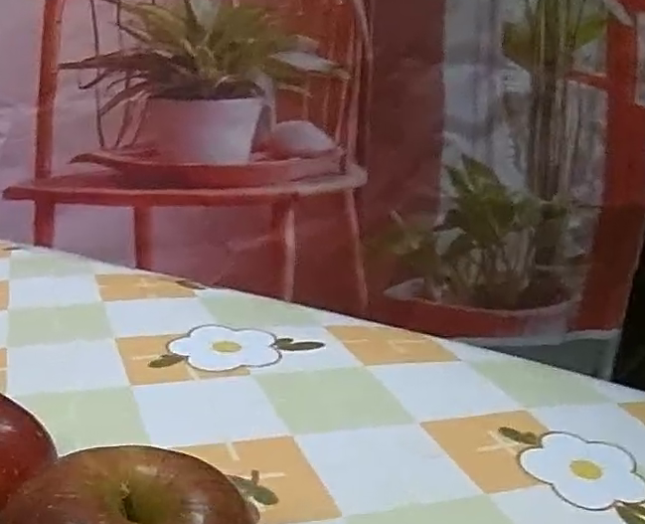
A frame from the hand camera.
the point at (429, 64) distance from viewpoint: 97 centimetres
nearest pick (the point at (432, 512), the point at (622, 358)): the point at (432, 512)
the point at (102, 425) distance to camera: 28 centimetres
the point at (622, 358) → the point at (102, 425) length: 116 centimetres
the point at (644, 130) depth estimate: 109 centimetres
